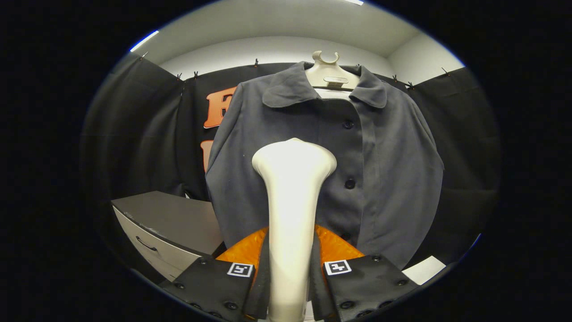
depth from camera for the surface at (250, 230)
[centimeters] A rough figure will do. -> ~19 cm
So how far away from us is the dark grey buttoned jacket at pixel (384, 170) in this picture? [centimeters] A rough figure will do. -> ~19 cm
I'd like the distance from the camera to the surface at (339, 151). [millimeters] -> ~194 mm
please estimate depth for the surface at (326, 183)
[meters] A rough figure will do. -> ~0.19 m
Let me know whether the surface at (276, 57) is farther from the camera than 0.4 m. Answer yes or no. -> yes
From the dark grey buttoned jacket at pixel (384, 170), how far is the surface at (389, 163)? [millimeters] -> ~17 mm
